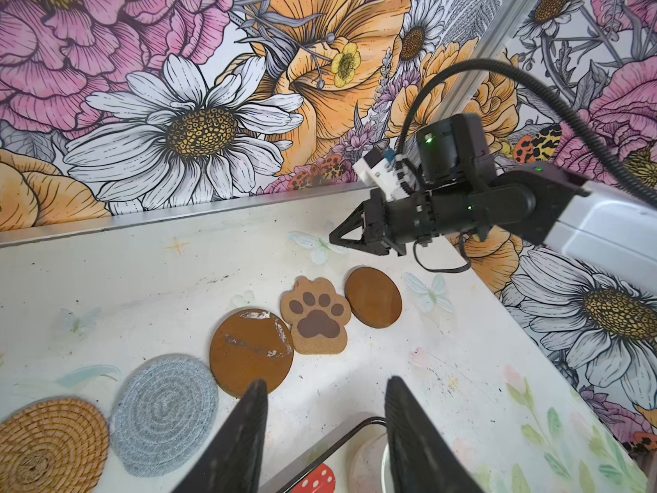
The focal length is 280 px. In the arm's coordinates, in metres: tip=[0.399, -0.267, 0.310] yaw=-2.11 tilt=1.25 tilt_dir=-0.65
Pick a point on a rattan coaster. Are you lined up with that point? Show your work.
Rattan coaster: pixel (46, 450)
Going straight down, the gripper lands at: (237, 483)
Gap right in the picture ≈ -0.180 m
Gap up in the picture ≈ 0.018 m
Picture right, in the arm's axes = (cos(yaw), sin(yaw)) = (cos(-2.11), sin(-2.11)) = (-0.513, -0.858)
Picture up, in the arm's axes = (-sin(yaw), cos(yaw)) = (0.858, -0.513)
Move = gap right × picture right + gap up × picture up = -0.180 × (-0.513, -0.858) + 0.018 × (0.858, -0.513) = (0.108, 0.145) m
New position = tip + move = (0.399, -0.267) + (0.108, 0.145) = (0.507, -0.122) m
Length of the move = √(0.108² + 0.145²) = 0.181 m
Lined up (within 0.02 m)? 0.181 ≥ 0.02, so no
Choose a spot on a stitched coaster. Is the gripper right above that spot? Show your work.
Stitched coaster: pixel (164, 416)
Going straight down, the gripper lands at: (237, 483)
Gap right in the picture ≈ -0.089 m
Gap up in the picture ≈ 0.050 m
Picture right, in the arm's axes = (cos(yaw), sin(yaw)) = (cos(-2.11), sin(-2.11)) = (-0.513, -0.858)
Picture up, in the arm's axes = (-sin(yaw), cos(yaw)) = (0.858, -0.513)
Move = gap right × picture right + gap up × picture up = -0.089 × (-0.513, -0.858) + 0.050 × (0.858, -0.513) = (0.089, 0.051) m
New position = tip + move = (0.399, -0.267) + (0.089, 0.051) = (0.488, -0.216) m
Length of the move = √(0.089² + 0.051²) = 0.103 m
Lined up (within 0.02 m)? 0.103 ≥ 0.02, so no
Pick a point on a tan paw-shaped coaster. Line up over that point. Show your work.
Tan paw-shaped coaster: pixel (317, 312)
Going straight down, the gripper lands at: (237, 483)
Gap right in the picture ≈ 0.082 m
Gap up in the picture ≈ 0.197 m
Picture right, in the arm's axes = (cos(yaw), sin(yaw)) = (cos(-2.11), sin(-2.11)) = (-0.513, -0.858)
Picture up, in the arm's axes = (-sin(yaw), cos(yaw)) = (0.858, -0.513)
Move = gap right × picture right + gap up × picture up = 0.082 × (-0.513, -0.858) + 0.197 × (0.858, -0.513) = (0.127, -0.171) m
New position = tip + move = (0.399, -0.267) + (0.127, -0.171) = (0.526, -0.438) m
Length of the move = √(0.127² + (-0.171)²) = 0.213 m
Already lined up (within 0.02 m)? 0.213 ≥ 0.02, so no
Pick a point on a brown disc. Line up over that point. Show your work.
Brown disc: pixel (251, 353)
Going straight down, the gripper lands at: (237, 483)
Gap right in the picture ≈ -0.008 m (measured in the arm's xy plane; from this camera angle, the point appears right of the landing spot)
Gap up in the picture ≈ 0.123 m
Picture right, in the arm's axes = (cos(yaw), sin(yaw)) = (cos(-2.11), sin(-2.11)) = (-0.513, -0.858)
Picture up, in the arm's axes = (-sin(yaw), cos(yaw)) = (0.858, -0.513)
Move = gap right × picture right + gap up × picture up = -0.008 × (-0.513, -0.858) + 0.123 × (0.858, -0.513) = (0.110, -0.056) m
New position = tip + move = (0.399, -0.267) + (0.110, -0.056) = (0.509, -0.323) m
Length of the move = √(0.110² + (-0.056)²) = 0.123 m
Already lined up (within 0.02 m)? 0.123 ≥ 0.02, so no
